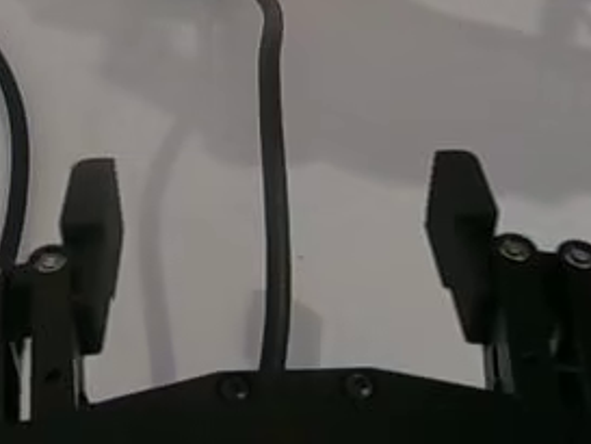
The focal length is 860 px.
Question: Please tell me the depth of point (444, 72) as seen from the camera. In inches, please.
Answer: 11in

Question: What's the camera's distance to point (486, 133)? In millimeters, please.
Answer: 280mm

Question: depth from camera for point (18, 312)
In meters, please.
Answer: 0.15m

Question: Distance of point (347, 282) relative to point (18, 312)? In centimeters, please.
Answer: 12cm

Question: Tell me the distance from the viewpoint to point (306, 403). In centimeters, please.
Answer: 11cm

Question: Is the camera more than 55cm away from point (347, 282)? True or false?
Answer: false

